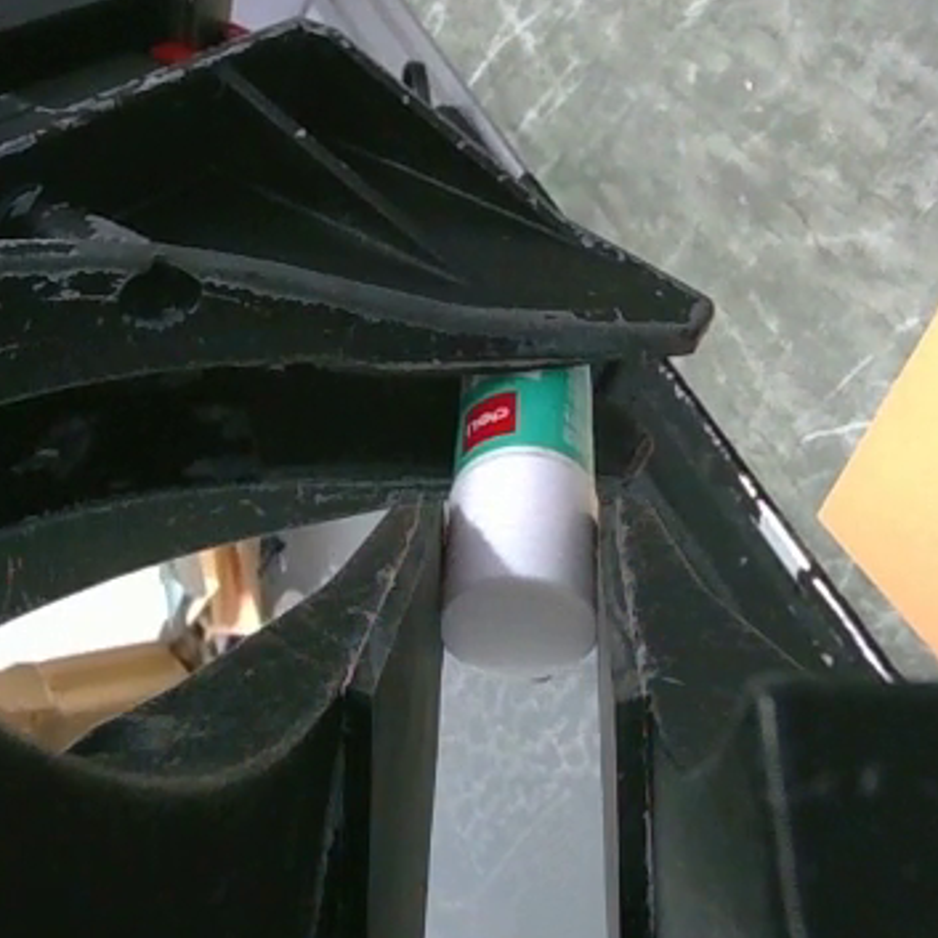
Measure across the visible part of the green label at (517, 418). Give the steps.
Real span ≈ 1.7 cm
Edges: (462, 419), (587, 417)
Span in the image = √((587 - 462)² + (419 - 417)²) = 125 px
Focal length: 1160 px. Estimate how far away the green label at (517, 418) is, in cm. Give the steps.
Distance = focal length × real span / span in the image = 1160 × 1.7 / 125 = 15.8 cm
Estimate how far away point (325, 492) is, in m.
0.166
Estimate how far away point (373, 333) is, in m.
0.150
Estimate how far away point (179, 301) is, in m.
0.137
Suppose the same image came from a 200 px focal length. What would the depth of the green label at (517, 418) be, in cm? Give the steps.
Distance = focal length × real span / span in the image = 200 × 1.7 / 125 = 2.7 cm
